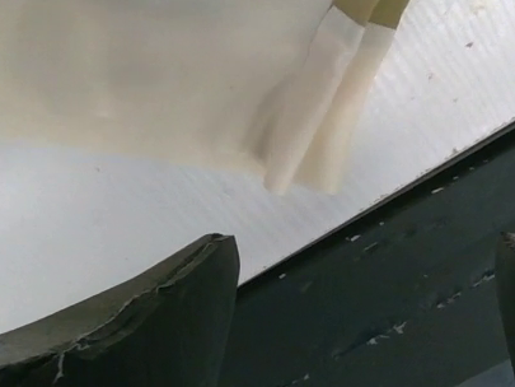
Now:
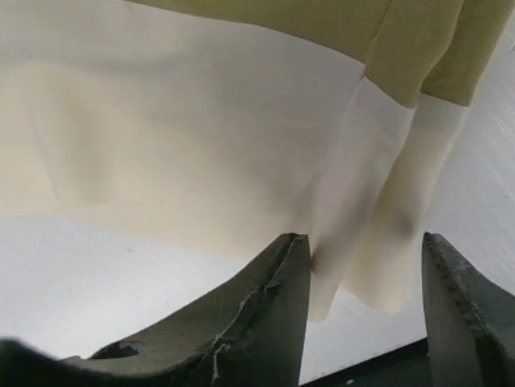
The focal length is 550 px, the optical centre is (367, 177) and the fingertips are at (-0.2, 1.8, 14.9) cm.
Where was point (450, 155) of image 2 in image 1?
[382, 66]
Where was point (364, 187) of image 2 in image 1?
[322, 92]
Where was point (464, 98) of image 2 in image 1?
[394, 24]
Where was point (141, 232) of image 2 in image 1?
[117, 147]
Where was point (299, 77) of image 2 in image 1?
[282, 6]
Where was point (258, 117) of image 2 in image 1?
[246, 38]
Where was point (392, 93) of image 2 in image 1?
[353, 18]
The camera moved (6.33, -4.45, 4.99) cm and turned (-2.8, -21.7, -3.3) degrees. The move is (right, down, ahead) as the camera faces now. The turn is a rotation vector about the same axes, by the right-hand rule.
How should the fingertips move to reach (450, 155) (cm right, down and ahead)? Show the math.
In image 1: (382, 66)
Lens distortion: small
Without the rotation = (382, 66) rotated by (2.8, 21.7, 3.3) degrees = (613, 34)
Shift in x = 613 - 450 = 163 px
Pixels from centre = 613 - 367 = 246 px
Depth = (focal length * move right - pixels from centre * move ahead) / shift = (550 * 6.33 - 246 * 4.99) / 163 = (3481.5 - 1227.54) / 163 = 2253.96 / 163 = 13.8 cm
Right of the camera = (x - centre x) * depth / focal length = (450 - 367) * 13.8 / 550 = 2.1 cm
Down from the camera = (y - centre y) * depth / focal length = (155 - 177) * 13.8 / 550 = -0.6 cm
Offset = (right, down, depth) - fingertips = (2.1, -0.6, 13.8) - (-0.2, 1.8, 14.9) = (2.3, -2.4, -1.1) cm
Is that point where the fingertips would close? no
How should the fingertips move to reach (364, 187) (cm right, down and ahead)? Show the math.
In image 1: (322, 92)
Lens distortion: small
Without the rotation = (322, 92) rotated by (2.8, 21.7, 3.3) degrees = (542, 63)
Shift in x = 542 - 364 = 178 px
Pixels from centre = 542 - 367 = 175 px
Depth = (focal length * move right - pixels from centre * move ahead) / shift = (550 * 6.33 - 175 * 4.99) / 178 = (3481.5 - 873.25) / 178 = 2608.25 / 178 = 14.7 cm
Right of the camera = (x - centre x) * depth / focal length = (364 - 367) * 14.7 / 550 = -0.1 cm
Down from the camera = (y - centre y) * depth / focal length = (187 - 177) * 14.7 / 550 = 0.3 cm
Offset = (right, down, depth) - fingertips = (-0.1, 0.3, 14.7) - (-0.2, 1.8, 14.9) = (0.1, -1.5, -0.2) cm
Is that point where the fingertips would close? maybe
